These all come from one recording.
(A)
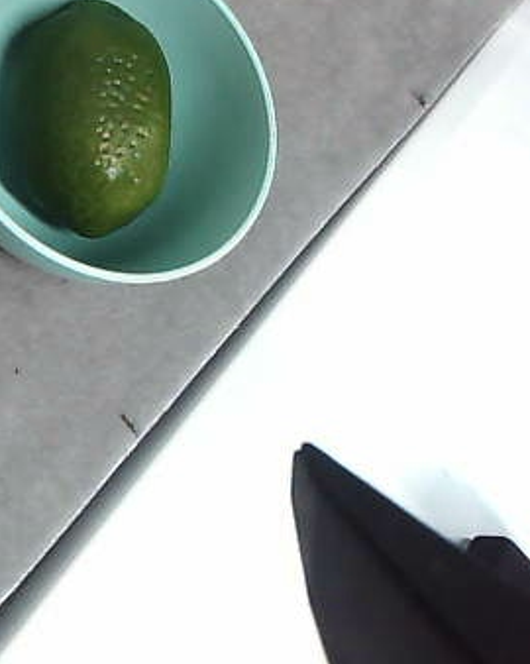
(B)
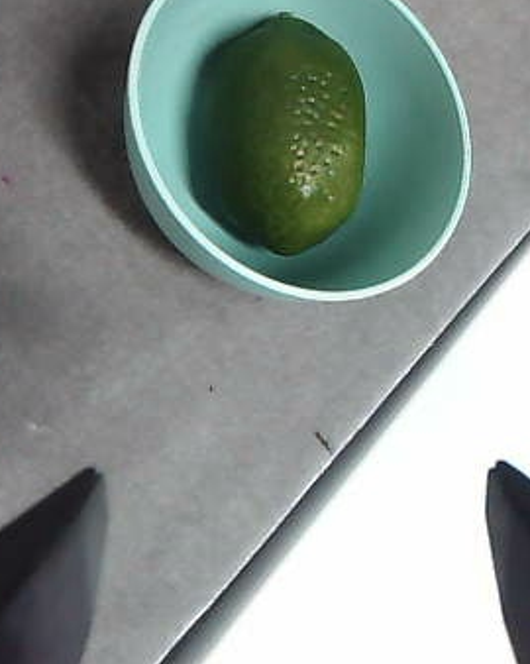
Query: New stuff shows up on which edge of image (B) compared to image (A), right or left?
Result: Left.
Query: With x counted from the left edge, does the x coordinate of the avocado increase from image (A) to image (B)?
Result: Yes.
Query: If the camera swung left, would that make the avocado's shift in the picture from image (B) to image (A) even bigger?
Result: No.
